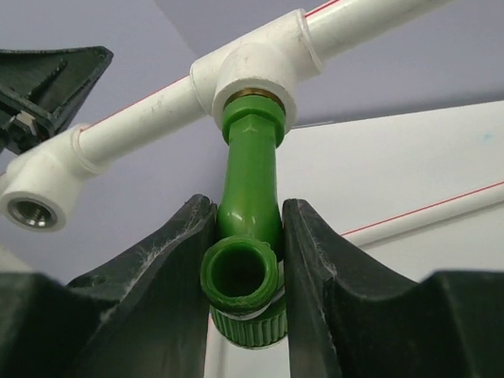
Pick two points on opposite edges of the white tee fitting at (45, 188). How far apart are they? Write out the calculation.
Real size ~ 5.6 cm
Edge pixels: (4, 214), (89, 162)
Size in the image = sqrt((89 - 4)**2 + (214 - 162)**2) = 100 px
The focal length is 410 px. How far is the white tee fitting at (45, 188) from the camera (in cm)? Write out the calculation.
Distance = focal length * real size / size in the image = 410 * 5.6 / 100 = 23.0 cm
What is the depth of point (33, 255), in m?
0.560
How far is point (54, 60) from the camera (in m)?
0.303
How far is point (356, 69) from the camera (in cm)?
68.4
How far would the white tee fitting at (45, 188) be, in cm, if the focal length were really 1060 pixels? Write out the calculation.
Distance = focal length * real size / size in the image = 1060 * 5.6 / 100 = 59.4 cm
